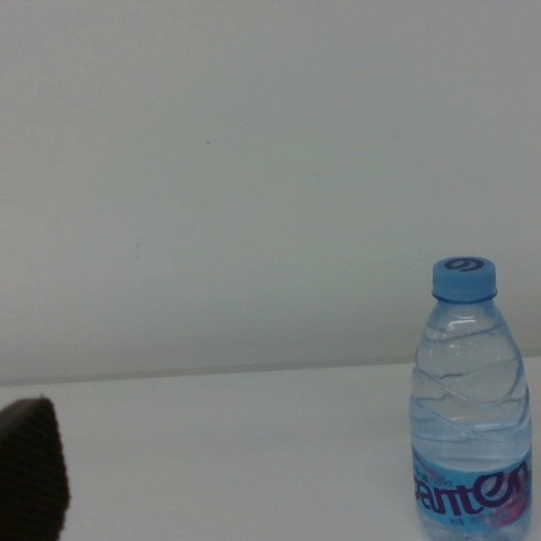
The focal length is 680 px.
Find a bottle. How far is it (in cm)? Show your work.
Pixel: (471, 420)
Edge pixels: (411, 398), (528, 398)
Size in the image = 528 - 411 = 117 px
True size ≈ 5.9 cm
Distance from the camera = focal length * true size / size in the image = 680 * 5.9 / 117 = 34.3 cm
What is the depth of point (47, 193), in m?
0.621
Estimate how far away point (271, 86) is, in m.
0.579
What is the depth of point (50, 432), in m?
0.116
